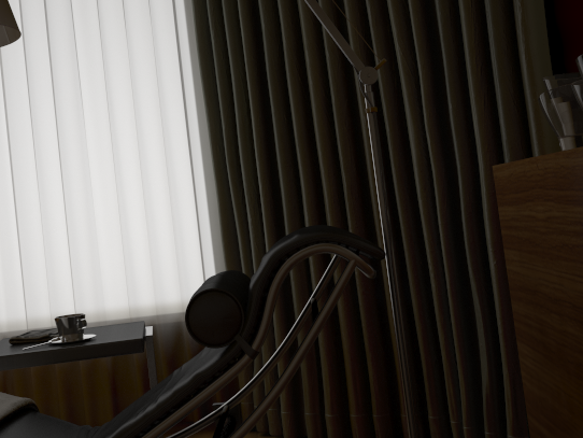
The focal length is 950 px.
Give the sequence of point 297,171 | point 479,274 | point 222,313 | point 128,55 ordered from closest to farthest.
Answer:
point 222,313, point 479,274, point 297,171, point 128,55

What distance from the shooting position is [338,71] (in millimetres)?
3308

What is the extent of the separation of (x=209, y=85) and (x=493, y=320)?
1492 millimetres

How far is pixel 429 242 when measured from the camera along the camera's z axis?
3128 millimetres

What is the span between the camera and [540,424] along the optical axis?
7.45ft

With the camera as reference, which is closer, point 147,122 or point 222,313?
point 222,313

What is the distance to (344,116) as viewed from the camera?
3.31 m

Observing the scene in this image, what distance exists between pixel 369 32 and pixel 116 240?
1.40m

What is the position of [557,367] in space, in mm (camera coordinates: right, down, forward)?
(544, 301, 2030)

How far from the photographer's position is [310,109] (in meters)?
3.45

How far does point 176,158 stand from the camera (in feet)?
12.8

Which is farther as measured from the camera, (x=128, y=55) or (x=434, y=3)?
(x=128, y=55)

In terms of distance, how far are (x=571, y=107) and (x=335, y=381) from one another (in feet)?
5.21

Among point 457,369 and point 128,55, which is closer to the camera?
point 457,369

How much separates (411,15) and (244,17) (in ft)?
2.49

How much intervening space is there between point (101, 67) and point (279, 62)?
0.86 m

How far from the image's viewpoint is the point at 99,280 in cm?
388

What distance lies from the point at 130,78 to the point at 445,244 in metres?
1.56

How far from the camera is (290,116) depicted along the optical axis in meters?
3.50

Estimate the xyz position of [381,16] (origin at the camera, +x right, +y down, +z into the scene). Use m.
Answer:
(0.30, -0.68, 3.18)

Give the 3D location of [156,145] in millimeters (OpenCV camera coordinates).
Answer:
(-561, -304, 3913)

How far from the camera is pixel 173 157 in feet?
12.8

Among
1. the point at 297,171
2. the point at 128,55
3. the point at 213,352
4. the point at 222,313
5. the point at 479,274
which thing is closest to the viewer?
the point at 222,313
